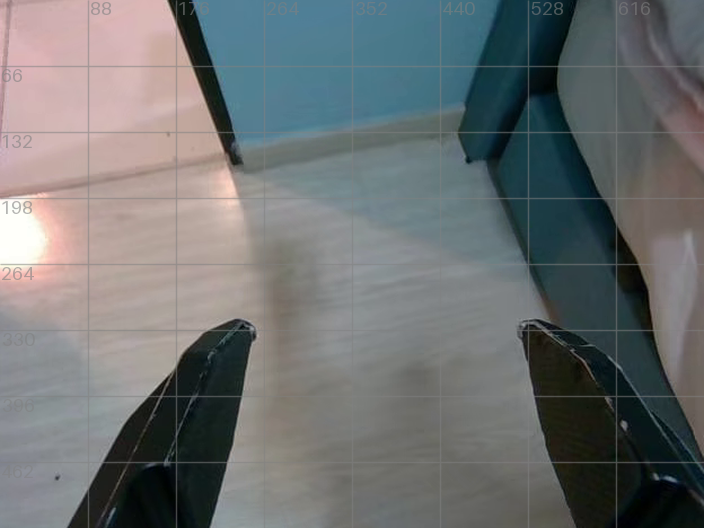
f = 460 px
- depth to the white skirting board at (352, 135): 83.4 centimeters
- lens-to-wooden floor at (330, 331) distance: 76.9 centimeters
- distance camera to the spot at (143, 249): 82.9 centimeters
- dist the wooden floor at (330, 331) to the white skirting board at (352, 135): 35.3 centimeters
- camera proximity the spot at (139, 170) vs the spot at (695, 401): The spot at (695, 401)
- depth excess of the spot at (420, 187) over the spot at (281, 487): 22.8 centimeters
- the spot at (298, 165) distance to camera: 88.6 centimeters
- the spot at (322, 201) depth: 86.7 centimeters
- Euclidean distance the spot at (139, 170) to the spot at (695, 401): 94.9 centimeters
